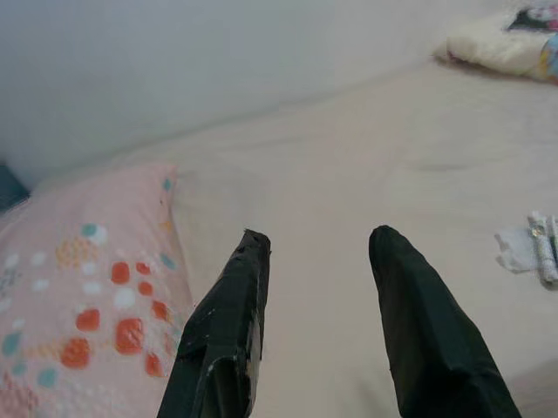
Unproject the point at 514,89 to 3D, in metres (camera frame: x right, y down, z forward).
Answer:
(0.587, -0.308, 0.897)

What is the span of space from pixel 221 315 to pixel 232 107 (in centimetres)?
101.1

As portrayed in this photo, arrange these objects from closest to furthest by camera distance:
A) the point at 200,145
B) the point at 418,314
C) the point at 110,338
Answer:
the point at 418,314 < the point at 110,338 < the point at 200,145

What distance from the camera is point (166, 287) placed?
1.646 ft

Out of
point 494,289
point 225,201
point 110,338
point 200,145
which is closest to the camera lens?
point 110,338

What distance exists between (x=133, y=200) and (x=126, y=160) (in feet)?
1.27

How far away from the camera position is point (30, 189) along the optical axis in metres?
0.96

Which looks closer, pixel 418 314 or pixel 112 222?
pixel 418 314

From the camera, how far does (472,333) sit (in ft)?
0.21

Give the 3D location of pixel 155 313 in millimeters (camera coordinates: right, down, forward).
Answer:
(-162, 131, 448)

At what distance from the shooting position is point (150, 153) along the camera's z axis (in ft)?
3.10

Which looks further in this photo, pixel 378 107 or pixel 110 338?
pixel 378 107

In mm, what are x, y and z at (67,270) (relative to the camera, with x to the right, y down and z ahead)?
(-283, 79, 461)

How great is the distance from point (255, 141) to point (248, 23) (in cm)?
30.3

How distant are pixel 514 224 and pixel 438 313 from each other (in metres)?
0.61

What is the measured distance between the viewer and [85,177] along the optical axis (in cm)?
90.7

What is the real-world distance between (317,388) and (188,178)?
1.841ft

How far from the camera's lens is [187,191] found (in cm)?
80.4

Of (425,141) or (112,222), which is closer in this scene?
(112,222)

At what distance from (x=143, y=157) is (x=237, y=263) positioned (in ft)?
3.09

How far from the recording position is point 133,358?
0.39m

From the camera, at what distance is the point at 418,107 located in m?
0.91

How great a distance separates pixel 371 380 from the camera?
1.419 ft
